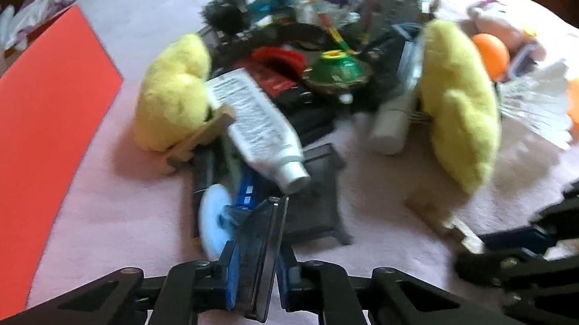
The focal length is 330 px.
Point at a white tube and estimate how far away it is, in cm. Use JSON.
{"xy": [261, 122], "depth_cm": 21.9}
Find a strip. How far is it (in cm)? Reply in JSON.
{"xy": [443, 221], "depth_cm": 16.3}
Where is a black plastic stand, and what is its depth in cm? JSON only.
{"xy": [313, 204], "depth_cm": 18.4}
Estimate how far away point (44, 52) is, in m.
0.243
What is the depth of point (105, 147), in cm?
29.5
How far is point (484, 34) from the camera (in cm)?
21.0
